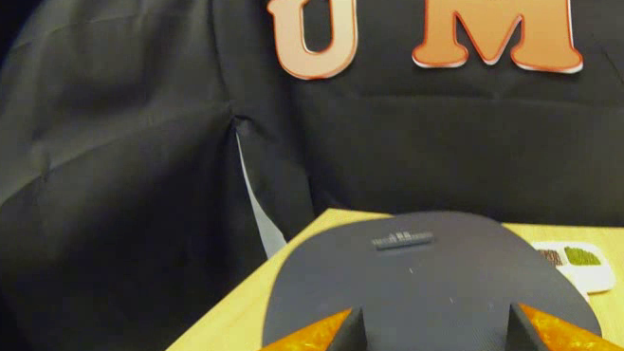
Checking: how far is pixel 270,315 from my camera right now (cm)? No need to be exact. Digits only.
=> 17
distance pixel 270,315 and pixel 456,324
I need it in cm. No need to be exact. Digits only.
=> 11
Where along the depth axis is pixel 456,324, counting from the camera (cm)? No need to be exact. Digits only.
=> 13
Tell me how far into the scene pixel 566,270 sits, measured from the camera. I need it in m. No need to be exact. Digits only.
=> 0.34
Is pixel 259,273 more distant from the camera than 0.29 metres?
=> Yes.
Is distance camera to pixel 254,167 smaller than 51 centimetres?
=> No.
